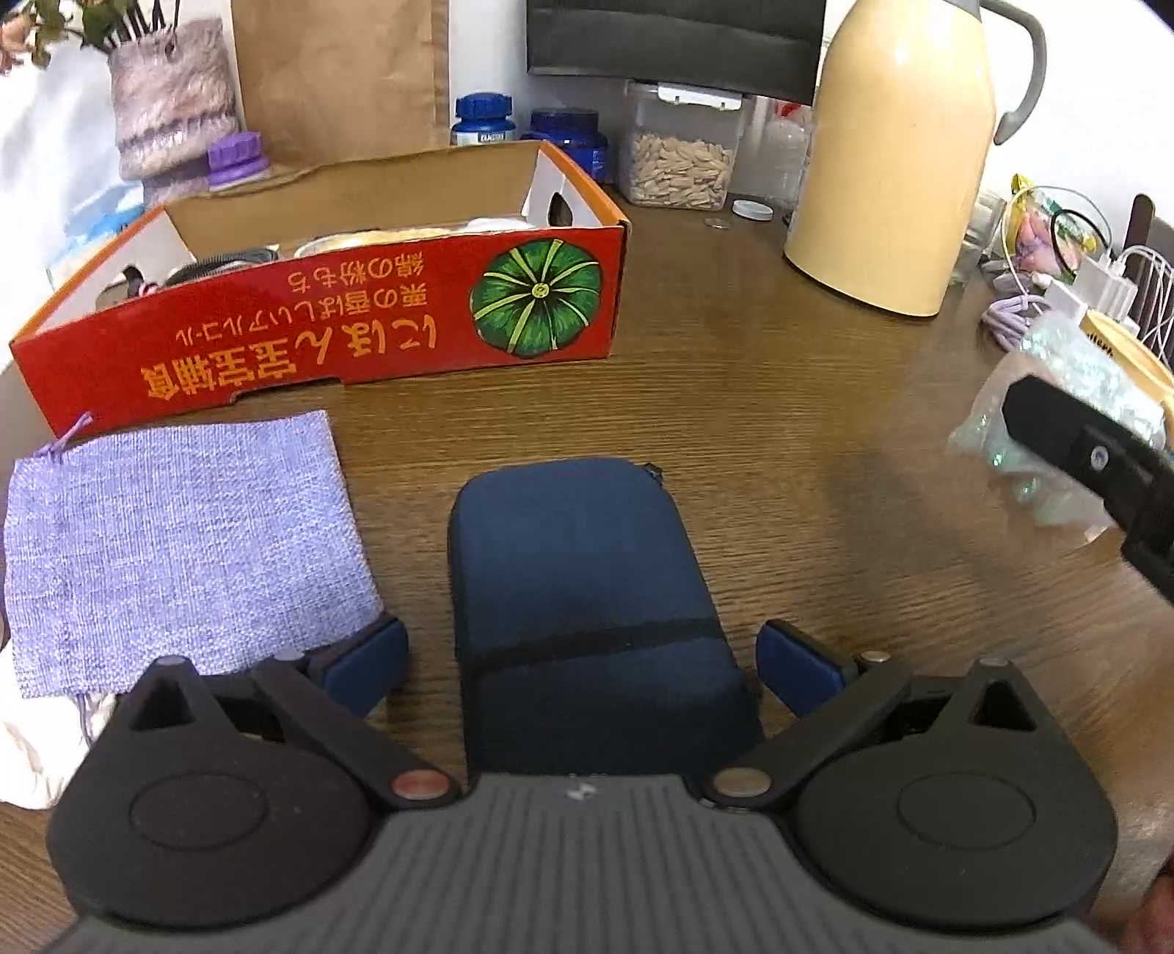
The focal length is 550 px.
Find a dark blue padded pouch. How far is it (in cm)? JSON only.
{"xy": [593, 650], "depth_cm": 12.9}
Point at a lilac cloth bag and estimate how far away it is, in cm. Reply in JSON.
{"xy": [210, 544], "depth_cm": 15.4}
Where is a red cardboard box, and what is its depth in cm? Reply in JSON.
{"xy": [373, 312], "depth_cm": 21.6}
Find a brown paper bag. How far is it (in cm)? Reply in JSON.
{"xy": [336, 81], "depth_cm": 34.9}
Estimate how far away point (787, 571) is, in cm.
18.3
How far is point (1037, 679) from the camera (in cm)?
14.7
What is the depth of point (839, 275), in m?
0.346
